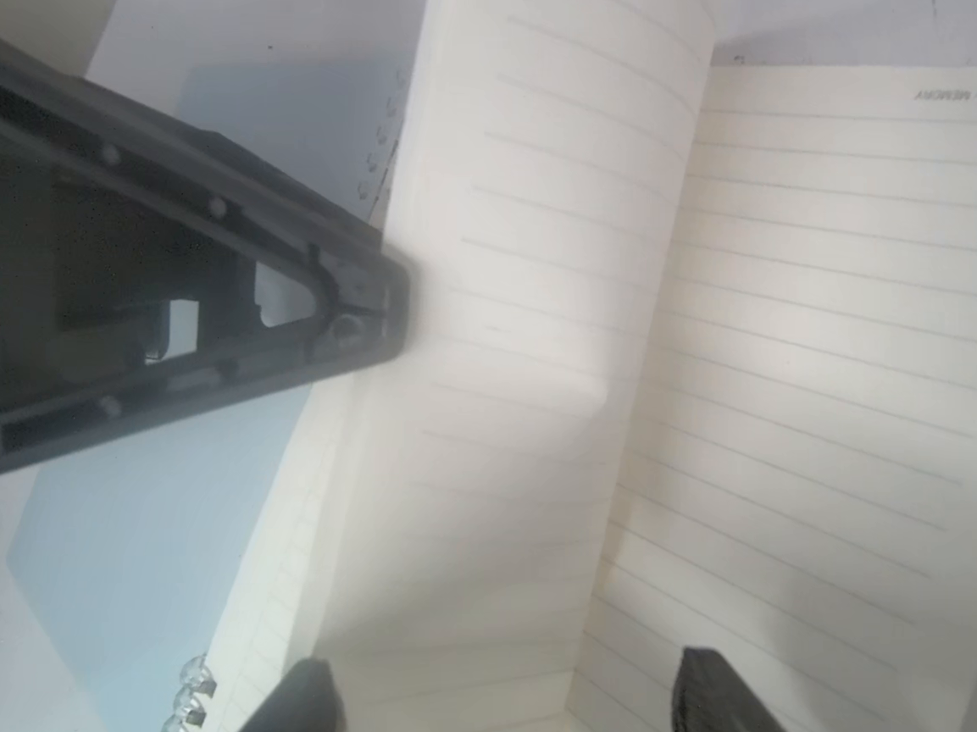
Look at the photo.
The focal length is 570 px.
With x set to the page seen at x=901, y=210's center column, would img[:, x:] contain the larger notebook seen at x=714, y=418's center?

no

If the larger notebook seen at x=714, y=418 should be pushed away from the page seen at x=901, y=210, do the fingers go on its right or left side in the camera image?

right

